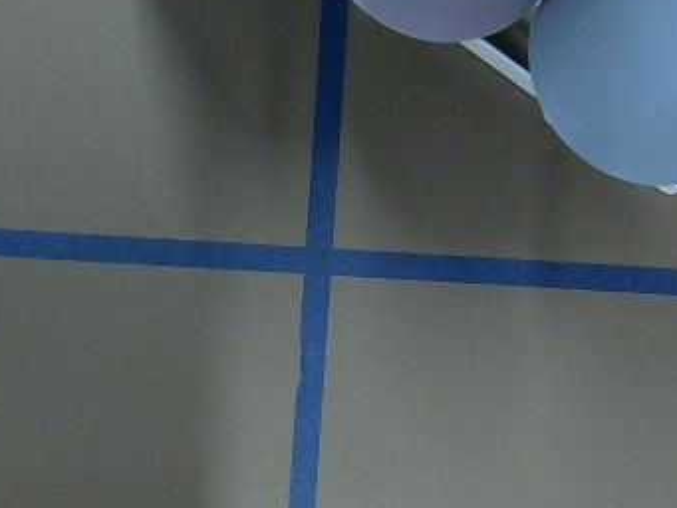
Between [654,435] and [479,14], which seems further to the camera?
[654,435]

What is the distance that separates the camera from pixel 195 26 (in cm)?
34.3

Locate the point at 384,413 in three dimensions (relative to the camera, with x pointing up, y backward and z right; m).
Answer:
(-0.059, -0.335, 0.017)

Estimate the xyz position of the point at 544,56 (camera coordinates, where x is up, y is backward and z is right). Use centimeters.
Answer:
(5.7, -26.9, 6.0)

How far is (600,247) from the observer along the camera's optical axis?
337 mm

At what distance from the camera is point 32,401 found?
0.337 m

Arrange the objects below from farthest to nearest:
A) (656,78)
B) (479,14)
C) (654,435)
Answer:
(654,435) → (479,14) → (656,78)

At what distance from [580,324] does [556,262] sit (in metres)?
0.024

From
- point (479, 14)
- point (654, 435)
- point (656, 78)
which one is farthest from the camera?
point (654, 435)

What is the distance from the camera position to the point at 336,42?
13.49 inches

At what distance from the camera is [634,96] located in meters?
0.239

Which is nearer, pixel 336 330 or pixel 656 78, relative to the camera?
pixel 656 78

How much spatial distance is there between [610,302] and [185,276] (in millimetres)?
157

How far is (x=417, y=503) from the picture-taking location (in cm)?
33.3

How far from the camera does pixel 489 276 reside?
1.107 ft

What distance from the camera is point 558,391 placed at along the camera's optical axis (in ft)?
1.098

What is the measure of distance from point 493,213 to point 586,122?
84 mm

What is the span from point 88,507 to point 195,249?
0.103 metres

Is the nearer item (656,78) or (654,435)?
(656,78)

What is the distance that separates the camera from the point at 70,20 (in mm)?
344

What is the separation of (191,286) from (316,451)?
0.076 metres

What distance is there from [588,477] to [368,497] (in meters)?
0.082

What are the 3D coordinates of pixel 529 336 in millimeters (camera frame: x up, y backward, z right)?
(-30, -336, 70)
